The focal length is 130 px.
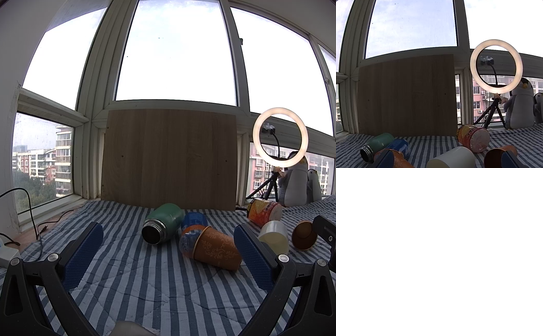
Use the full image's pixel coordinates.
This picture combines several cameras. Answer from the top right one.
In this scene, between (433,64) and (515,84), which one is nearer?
(515,84)

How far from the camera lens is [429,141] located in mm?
473

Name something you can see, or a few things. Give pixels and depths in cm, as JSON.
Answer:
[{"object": "copper cup", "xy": [496, 163], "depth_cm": 23.4}, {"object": "green flask", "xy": [376, 145], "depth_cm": 31.6}, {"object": "tripod", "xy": [495, 104], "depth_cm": 57.2}, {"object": "white cup", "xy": [452, 167], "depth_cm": 18.7}, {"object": "noodle cup", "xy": [473, 140], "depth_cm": 34.3}]

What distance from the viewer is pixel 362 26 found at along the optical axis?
0.727 metres

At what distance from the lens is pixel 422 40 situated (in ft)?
2.337

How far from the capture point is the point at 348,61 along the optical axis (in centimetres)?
67.9

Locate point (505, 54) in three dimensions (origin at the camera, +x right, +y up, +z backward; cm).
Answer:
(35.6, 17.7, -62.8)

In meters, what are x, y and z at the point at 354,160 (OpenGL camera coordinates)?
(-0.279, -0.222, -0.286)

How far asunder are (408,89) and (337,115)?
0.501 metres

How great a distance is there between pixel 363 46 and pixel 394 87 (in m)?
0.404

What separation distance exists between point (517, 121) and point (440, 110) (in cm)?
40.4

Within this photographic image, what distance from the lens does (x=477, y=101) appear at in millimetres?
681

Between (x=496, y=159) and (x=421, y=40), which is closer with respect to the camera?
(x=496, y=159)

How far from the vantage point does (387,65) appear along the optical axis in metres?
0.648

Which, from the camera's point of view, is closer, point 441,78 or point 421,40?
point 441,78

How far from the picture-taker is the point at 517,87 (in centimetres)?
59.2

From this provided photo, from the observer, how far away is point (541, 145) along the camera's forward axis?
30.5cm

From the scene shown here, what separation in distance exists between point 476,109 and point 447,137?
0.255 metres
